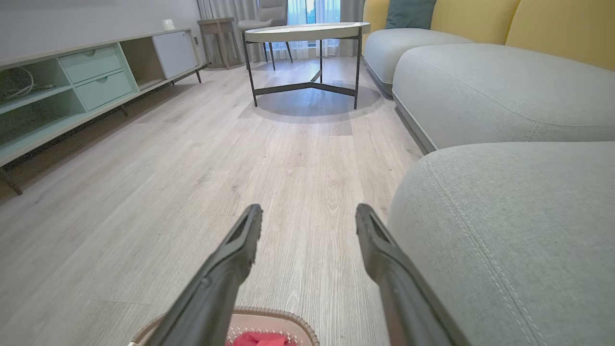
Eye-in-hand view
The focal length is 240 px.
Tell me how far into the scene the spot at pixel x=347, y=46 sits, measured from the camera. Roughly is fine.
3.18 m
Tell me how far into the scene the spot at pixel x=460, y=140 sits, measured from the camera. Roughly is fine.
0.69 m
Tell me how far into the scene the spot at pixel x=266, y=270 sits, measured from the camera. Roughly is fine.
0.62 m
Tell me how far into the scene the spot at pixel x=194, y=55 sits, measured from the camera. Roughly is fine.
2.33 m
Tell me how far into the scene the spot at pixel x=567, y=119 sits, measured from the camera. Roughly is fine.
0.45 m
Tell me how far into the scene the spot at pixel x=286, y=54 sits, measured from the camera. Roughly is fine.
3.32 m
